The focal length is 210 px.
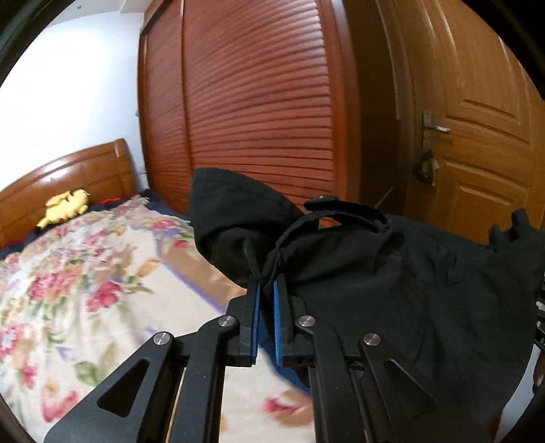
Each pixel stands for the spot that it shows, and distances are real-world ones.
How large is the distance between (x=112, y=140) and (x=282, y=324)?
1945mm

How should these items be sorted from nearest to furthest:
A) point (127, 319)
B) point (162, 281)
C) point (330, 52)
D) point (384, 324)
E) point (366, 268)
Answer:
1. point (384, 324)
2. point (366, 268)
3. point (330, 52)
4. point (127, 319)
5. point (162, 281)

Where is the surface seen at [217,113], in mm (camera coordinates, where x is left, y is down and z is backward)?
(166, -382, -611)

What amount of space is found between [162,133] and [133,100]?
2.857ft

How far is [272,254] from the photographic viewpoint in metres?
0.126

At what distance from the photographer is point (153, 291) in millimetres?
464

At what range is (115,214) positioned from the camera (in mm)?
1079

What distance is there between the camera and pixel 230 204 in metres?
0.137

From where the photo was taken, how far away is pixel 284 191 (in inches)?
21.49

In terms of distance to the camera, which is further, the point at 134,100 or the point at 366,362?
the point at 134,100

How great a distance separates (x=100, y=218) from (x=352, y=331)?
144.3 cm

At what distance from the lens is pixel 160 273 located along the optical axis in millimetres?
511

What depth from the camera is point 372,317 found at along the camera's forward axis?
0.383 ft

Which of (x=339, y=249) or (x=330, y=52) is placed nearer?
(x=339, y=249)

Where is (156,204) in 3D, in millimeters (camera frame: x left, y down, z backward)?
(650, -141, -1113)

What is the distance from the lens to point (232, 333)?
2.80 inches

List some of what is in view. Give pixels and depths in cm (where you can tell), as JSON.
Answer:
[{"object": "black jacket", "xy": [392, 290], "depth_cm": 12.8}, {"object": "wooden headboard", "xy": [68, 174]}, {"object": "bed", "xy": [85, 290]}]

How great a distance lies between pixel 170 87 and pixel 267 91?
68.3cm
